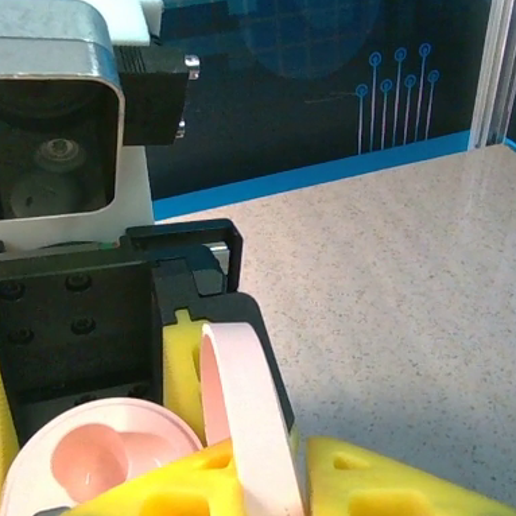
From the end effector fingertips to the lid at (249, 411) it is 20 millimeters.
